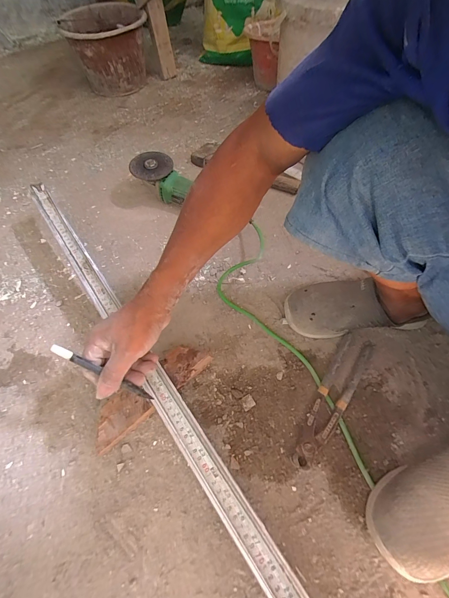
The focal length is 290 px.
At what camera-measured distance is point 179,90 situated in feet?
3.09

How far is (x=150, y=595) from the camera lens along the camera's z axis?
37.3cm

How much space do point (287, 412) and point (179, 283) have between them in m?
0.27

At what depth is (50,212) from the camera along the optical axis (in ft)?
1.75

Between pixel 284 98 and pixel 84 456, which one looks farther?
pixel 84 456

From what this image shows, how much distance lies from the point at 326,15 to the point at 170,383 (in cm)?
72.6

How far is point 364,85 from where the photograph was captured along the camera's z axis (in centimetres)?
19.4

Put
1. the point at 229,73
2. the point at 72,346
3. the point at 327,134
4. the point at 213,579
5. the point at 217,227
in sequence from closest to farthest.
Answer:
1. the point at 327,134
2. the point at 217,227
3. the point at 213,579
4. the point at 72,346
5. the point at 229,73

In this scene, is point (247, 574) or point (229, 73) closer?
point (247, 574)

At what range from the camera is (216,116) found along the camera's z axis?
0.86 m

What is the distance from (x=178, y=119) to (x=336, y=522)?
3.255ft

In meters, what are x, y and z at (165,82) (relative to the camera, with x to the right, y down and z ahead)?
(-0.213, -0.790, 0.955)

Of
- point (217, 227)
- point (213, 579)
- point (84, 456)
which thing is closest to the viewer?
point (217, 227)

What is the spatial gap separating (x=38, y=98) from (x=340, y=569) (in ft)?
4.49

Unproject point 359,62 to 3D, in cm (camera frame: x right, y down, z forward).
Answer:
(9.3, -16.6, 18.7)

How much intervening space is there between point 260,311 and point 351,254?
26.5cm

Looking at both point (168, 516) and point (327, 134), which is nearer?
point (327, 134)

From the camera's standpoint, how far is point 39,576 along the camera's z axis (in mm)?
374

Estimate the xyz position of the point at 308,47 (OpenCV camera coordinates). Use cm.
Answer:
(18.2, -54.9, 57.4)

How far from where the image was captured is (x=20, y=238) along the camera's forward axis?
614mm

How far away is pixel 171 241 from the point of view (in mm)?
345

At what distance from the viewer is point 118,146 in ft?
2.56

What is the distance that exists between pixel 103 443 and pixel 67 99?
107.8 cm
